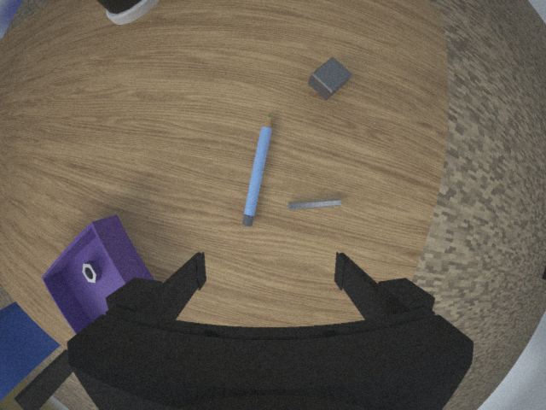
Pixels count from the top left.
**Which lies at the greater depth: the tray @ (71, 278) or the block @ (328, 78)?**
the tray

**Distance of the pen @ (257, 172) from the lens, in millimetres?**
192mm

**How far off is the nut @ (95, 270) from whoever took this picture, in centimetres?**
20.1cm

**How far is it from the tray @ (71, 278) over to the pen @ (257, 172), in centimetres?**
32.5cm

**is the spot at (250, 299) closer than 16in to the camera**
yes

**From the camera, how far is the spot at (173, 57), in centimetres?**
18.5cm

